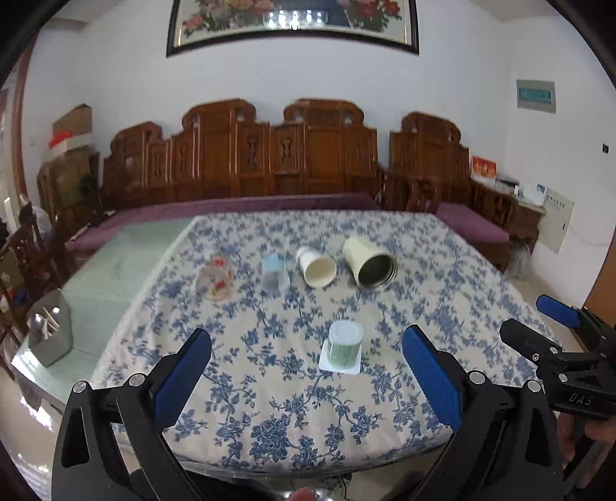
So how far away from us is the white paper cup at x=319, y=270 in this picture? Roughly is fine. Approximately 49 centimeters.
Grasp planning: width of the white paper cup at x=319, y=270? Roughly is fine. Something like 7 centimeters.
